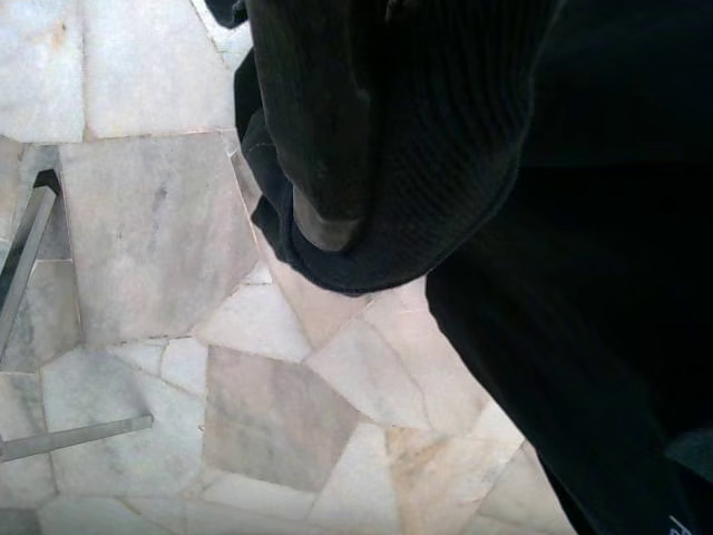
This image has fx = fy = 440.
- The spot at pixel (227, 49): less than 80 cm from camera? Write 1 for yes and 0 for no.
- 1
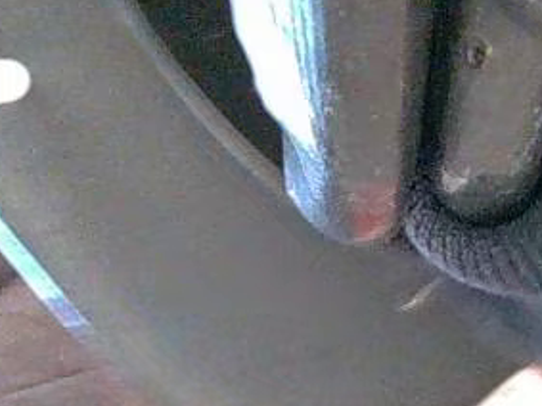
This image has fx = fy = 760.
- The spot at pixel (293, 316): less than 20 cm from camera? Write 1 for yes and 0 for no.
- 0
